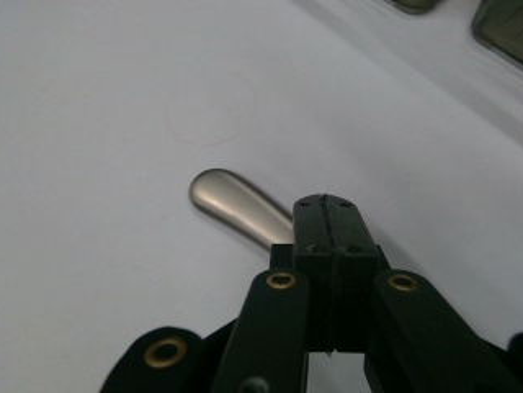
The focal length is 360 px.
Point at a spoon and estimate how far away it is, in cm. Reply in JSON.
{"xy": [237, 203], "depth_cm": 13.0}
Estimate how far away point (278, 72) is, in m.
0.153
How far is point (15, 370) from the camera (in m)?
0.116
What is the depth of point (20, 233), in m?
0.136
